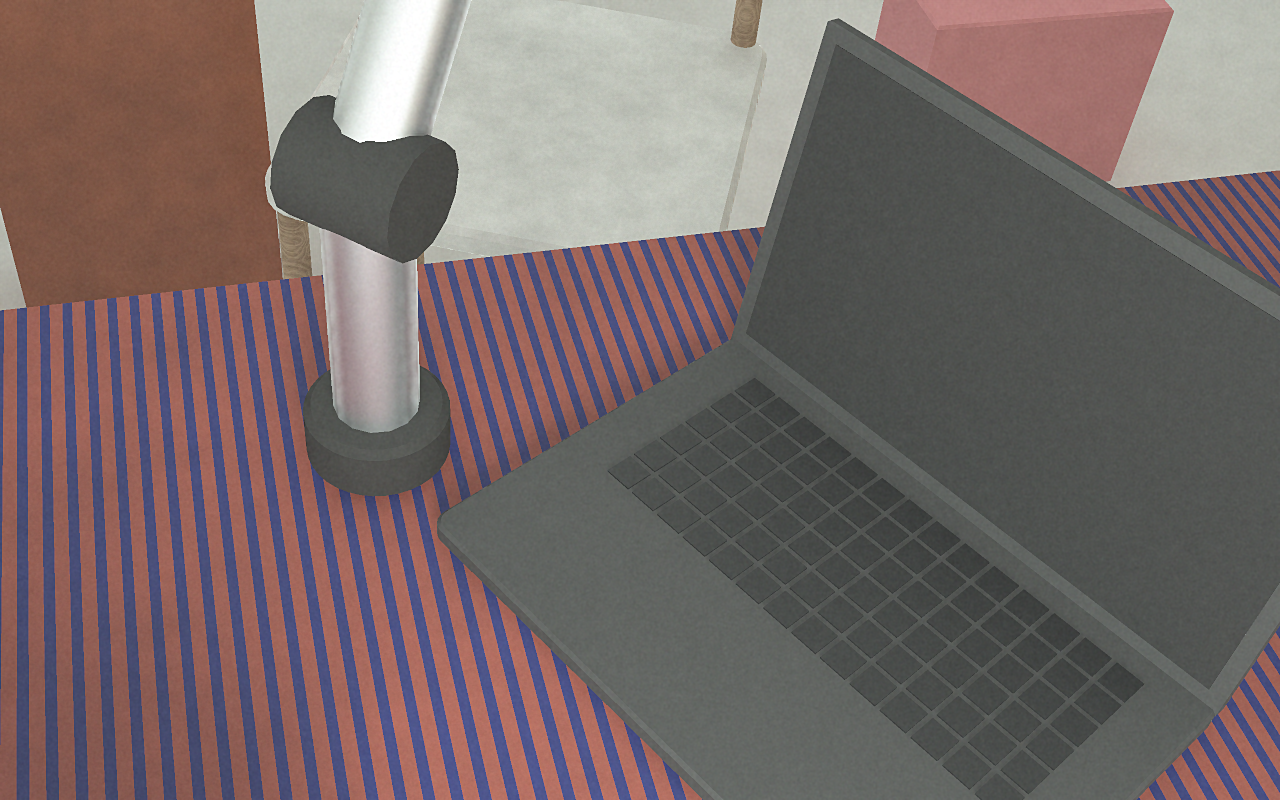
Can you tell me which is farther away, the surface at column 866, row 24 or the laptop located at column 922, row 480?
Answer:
surface at column 866, row 24
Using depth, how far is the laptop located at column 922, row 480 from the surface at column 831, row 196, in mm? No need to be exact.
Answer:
158
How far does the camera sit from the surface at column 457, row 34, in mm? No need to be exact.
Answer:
686
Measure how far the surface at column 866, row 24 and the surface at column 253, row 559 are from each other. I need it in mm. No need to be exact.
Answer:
2056
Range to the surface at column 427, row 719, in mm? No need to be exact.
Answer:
721
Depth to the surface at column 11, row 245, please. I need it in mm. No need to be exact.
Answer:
1809
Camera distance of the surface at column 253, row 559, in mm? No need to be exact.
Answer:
777
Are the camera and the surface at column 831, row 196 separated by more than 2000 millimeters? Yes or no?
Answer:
No.
